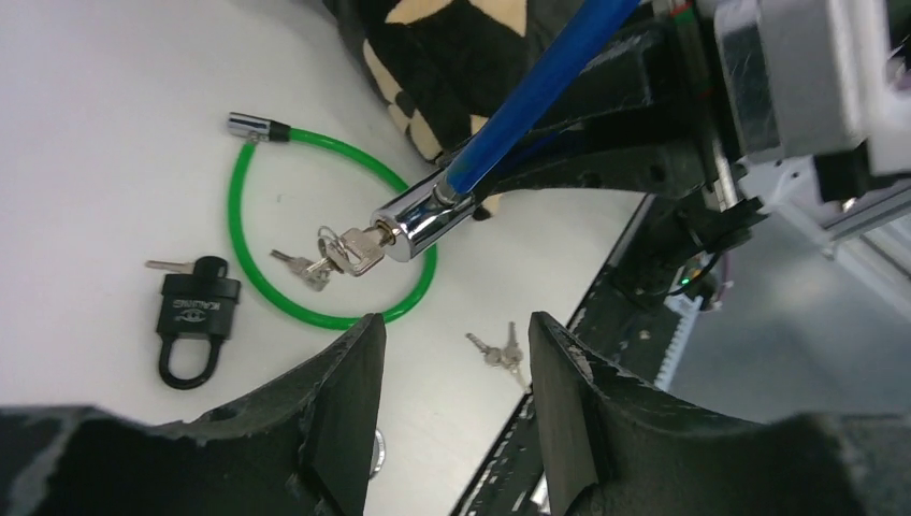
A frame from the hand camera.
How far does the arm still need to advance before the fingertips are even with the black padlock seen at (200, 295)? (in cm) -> ~13.2 cm.
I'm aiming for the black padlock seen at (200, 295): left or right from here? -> Left.
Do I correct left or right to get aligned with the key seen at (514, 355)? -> Right.
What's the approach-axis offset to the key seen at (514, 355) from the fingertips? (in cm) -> ~14.1 cm.
